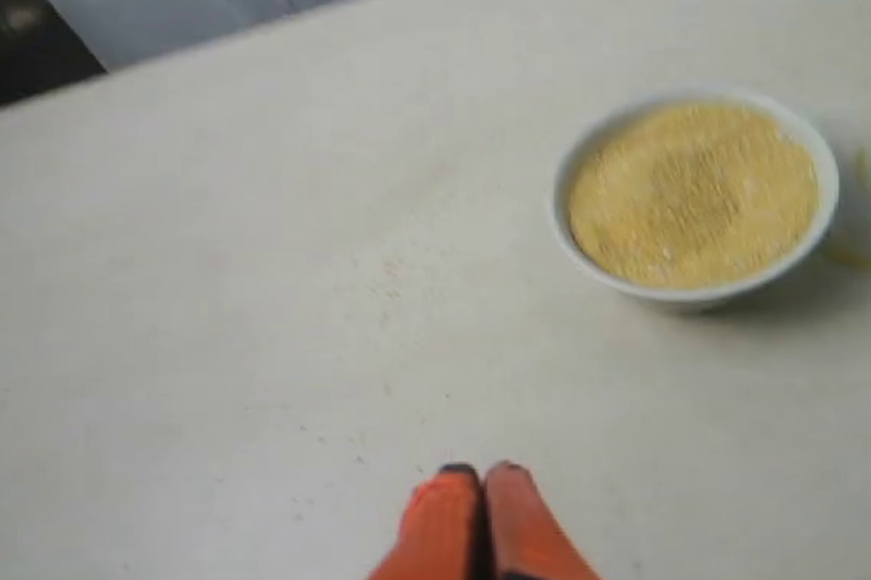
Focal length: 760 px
Can you estimate how wide the bowl actually is? 4.8 inches.
Can I get the width of the yellow grain at column 700, row 195? 4.2 inches.
